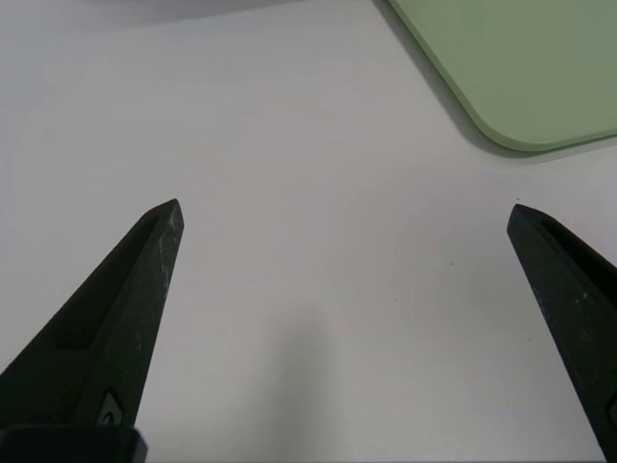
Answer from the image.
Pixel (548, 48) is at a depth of 35 centimeters.
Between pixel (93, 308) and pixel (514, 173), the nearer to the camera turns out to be pixel (93, 308).
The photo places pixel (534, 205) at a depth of 26 centimeters.
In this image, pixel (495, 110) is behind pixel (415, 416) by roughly 11 centimeters.
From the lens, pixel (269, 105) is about 31 centimeters away.
